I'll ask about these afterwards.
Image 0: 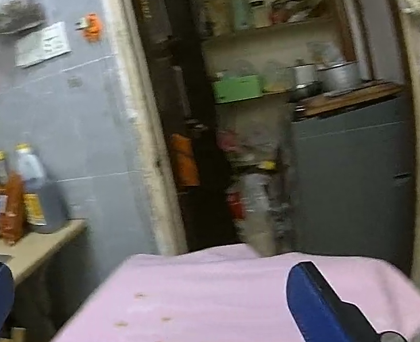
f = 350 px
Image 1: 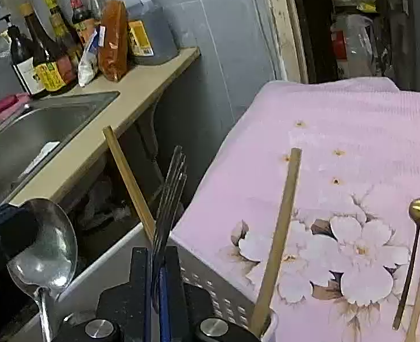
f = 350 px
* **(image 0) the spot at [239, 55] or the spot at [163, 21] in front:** the spot at [163, 21]
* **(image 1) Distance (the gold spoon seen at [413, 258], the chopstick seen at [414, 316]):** 0.06m
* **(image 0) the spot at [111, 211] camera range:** 0.94m
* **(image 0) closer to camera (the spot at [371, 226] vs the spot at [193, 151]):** the spot at [371, 226]
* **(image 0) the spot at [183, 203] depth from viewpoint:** 1.01m
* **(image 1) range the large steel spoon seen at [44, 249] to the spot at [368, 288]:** 0.27m
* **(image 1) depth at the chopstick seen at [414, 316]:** 0.25m
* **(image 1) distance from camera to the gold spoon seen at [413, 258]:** 0.29m
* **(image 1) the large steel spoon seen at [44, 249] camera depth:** 0.15m
